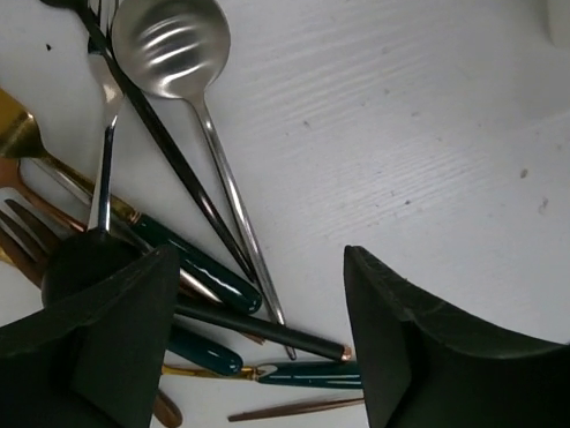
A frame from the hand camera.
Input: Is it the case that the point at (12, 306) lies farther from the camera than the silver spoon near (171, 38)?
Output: Yes.
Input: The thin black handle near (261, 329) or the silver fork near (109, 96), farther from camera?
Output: It's the thin black handle.
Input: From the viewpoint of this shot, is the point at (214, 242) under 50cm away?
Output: Yes.
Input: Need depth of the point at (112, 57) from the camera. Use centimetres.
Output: About 19.2cm.
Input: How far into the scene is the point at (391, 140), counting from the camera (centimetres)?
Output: That's 23.5cm.
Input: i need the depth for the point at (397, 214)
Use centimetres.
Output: Estimated at 25.1cm.
